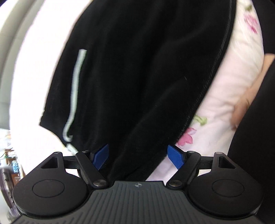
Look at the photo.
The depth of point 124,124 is 18.1 cm.
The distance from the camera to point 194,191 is 5.3 cm.
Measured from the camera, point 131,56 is 17.1 cm away.
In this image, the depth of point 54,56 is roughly 30.5 cm.
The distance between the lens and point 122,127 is 18.1 cm.
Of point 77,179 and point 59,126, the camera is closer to point 77,179.
